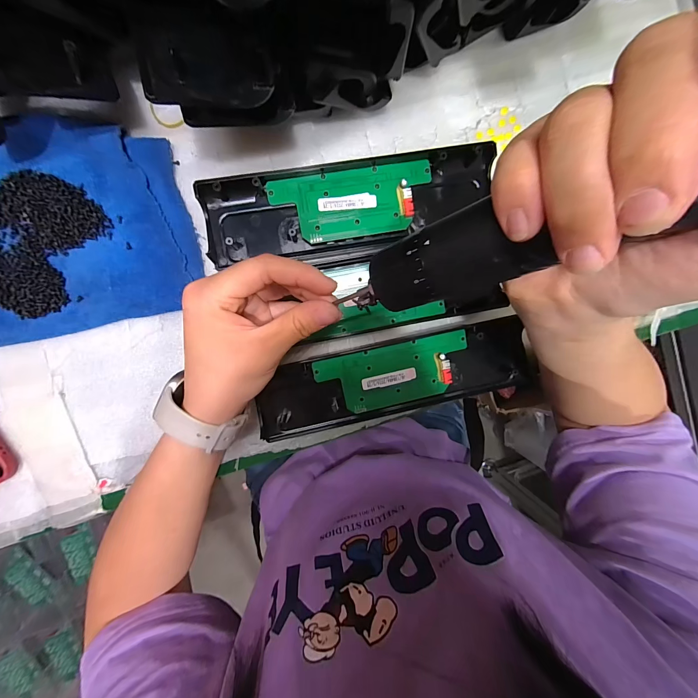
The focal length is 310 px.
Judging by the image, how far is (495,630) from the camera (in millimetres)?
170

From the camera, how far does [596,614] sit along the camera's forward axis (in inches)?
6.83

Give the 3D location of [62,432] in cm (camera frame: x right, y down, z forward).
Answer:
(-24.5, 7.2, 26.5)

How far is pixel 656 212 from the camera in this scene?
0.268 ft

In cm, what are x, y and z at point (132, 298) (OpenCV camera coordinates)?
(-17.8, -4.2, 25.5)

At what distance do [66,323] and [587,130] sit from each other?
1.136 feet

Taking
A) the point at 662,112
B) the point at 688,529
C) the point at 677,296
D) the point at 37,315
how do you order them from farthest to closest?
the point at 37,315
the point at 688,529
the point at 677,296
the point at 662,112

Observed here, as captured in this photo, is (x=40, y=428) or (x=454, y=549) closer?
(x=454, y=549)

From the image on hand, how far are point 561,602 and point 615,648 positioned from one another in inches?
1.03

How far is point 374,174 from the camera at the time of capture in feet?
0.858

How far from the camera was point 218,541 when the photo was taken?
1.076 metres

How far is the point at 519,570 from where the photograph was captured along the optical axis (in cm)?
19.7

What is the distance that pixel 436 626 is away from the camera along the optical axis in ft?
0.606

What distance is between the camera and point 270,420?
10.81 inches

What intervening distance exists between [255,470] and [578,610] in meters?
0.409

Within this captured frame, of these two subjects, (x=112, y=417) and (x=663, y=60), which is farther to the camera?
(x=112, y=417)

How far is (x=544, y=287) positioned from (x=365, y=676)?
0.228 m

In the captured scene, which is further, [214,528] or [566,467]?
[214,528]

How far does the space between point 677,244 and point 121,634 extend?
0.397 m

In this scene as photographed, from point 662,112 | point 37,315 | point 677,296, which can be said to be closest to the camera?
point 662,112

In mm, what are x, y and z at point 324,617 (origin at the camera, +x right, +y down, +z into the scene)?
(-17, 180, 208)

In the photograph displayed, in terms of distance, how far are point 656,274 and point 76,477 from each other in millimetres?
404

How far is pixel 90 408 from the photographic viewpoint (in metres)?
0.267
